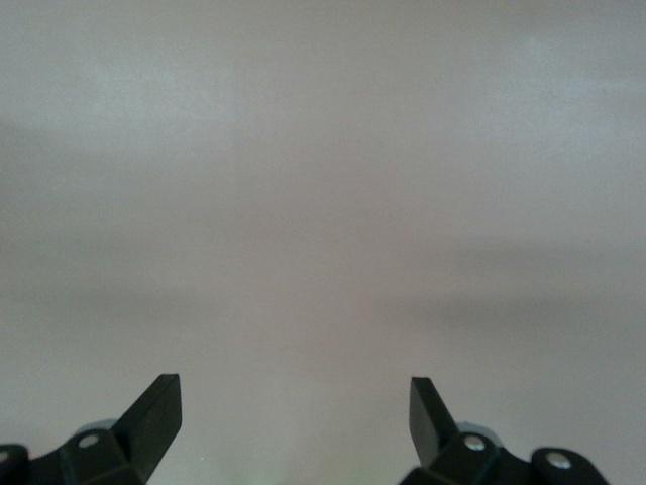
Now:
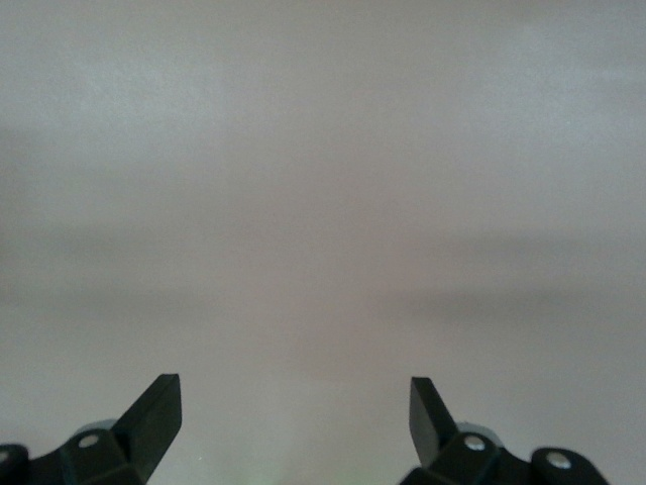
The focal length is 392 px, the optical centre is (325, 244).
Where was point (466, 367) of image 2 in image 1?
[468, 370]
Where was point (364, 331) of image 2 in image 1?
[368, 333]
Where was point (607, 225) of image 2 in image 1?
[607, 232]
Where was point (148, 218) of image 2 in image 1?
[157, 218]
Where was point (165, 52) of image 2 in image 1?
[177, 55]
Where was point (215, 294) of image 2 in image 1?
[221, 294]
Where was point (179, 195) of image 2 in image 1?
[187, 196]
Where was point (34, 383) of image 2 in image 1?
[39, 380]
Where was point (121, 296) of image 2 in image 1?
[128, 295]
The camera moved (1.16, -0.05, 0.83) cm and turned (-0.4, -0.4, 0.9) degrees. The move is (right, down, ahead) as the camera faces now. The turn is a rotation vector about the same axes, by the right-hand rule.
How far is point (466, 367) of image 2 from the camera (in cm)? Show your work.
In image 1: (468, 370)
Lens distortion: small
With the camera's turn undone = (468, 370) rotated by (0.4, 0.4, -0.9) degrees = (473, 365)
Shift in x = 473 - 466 = 7 px, too small to triangulate
Depth by eye ~ 56.0 cm
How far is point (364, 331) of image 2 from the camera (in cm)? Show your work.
In image 1: (368, 333)
Lens distortion: small
With the camera's turn undone = (368, 333) rotated by (0.4, 0.4, -0.9) degrees = (372, 329)
Shift in x = 372 - 364 = 8 px, too small to triangulate
Depth by eye ~ 55.3 cm
